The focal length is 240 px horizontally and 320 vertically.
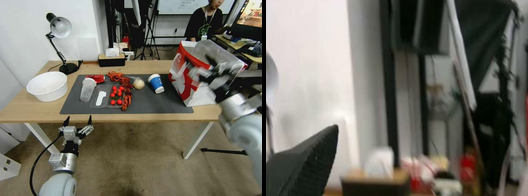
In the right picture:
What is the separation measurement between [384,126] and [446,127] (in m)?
0.879

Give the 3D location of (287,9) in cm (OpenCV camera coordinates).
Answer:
(-41.9, -25.4, 95.6)

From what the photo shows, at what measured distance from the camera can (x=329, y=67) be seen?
913 mm

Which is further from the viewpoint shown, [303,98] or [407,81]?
[407,81]

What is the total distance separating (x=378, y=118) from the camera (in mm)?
1039

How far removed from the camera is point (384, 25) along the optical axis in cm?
94.0

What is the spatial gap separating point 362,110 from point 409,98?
16.55 inches

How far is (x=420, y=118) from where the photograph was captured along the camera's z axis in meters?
1.456

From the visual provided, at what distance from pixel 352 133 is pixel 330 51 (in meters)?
0.242

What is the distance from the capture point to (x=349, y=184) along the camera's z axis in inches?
31.59

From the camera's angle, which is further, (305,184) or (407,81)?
(407,81)

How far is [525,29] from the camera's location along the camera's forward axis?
7.442 feet

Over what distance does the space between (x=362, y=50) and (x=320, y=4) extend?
190 millimetres

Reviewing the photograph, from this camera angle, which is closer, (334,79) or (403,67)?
(334,79)

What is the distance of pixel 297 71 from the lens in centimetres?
97.6

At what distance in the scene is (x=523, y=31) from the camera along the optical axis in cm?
229.3

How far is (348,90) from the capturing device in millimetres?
892

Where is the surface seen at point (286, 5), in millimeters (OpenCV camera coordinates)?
(-425, -266, 957)

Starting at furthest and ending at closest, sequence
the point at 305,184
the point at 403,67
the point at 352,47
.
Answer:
the point at 403,67 → the point at 352,47 → the point at 305,184

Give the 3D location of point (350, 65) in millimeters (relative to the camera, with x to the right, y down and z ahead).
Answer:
(-167, -86, 874)

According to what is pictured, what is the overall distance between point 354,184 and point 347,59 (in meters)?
0.337

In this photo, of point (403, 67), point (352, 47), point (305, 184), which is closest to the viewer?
point (305, 184)

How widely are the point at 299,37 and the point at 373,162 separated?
47.2cm
